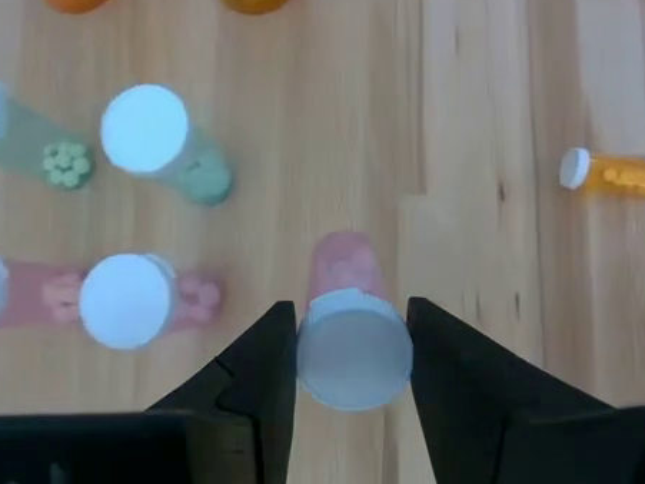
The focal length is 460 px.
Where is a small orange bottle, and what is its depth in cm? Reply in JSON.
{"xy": [619, 175], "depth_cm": 30.2}
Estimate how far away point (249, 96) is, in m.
0.194
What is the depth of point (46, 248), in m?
0.194
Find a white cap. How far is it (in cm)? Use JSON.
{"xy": [355, 352], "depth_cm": 9.6}
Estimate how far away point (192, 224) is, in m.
0.190
